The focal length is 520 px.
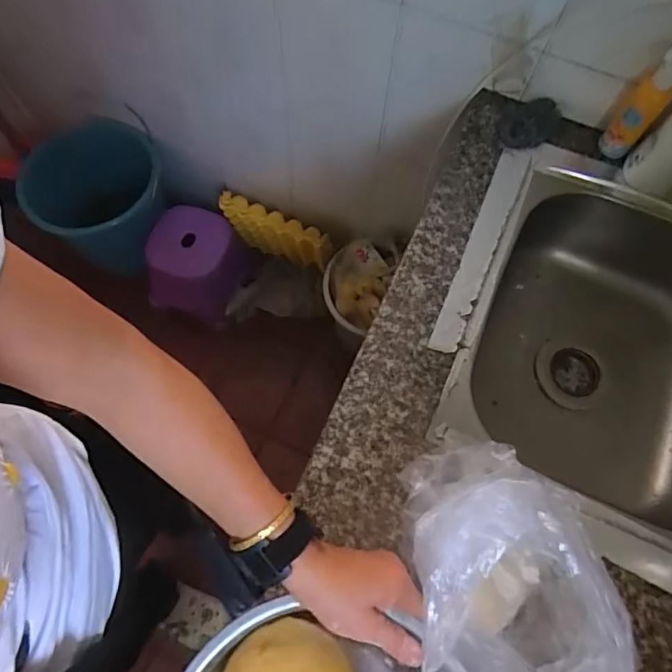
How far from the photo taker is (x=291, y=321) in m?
1.362

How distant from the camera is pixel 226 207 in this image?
1219 millimetres

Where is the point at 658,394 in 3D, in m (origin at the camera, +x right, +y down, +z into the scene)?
(0.447, 0.080, 0.729)

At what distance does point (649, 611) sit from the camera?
52.5 cm

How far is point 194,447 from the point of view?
37.6 centimetres

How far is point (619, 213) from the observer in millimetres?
715

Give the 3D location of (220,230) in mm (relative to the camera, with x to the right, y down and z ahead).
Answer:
(-288, -266, 1287)

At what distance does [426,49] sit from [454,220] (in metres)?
0.352

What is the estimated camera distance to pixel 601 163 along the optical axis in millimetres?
683

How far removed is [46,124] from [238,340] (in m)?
0.826

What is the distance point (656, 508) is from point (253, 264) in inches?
40.93

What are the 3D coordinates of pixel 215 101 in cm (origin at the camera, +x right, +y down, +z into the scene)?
(-29.0, -56.8, 122.2)

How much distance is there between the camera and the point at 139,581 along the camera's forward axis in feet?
3.835

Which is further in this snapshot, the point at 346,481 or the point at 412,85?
the point at 412,85

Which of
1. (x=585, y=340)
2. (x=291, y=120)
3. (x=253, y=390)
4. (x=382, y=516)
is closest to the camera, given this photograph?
(x=382, y=516)

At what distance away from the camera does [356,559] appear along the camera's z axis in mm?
438

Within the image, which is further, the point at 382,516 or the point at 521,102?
the point at 521,102

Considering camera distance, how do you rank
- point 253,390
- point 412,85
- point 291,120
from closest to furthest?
point 412,85 < point 291,120 < point 253,390

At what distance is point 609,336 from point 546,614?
0.432m

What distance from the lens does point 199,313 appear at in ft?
4.593

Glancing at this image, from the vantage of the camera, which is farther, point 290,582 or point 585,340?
point 585,340

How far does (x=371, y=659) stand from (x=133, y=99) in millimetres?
1292

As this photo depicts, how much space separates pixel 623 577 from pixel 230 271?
1.117 m
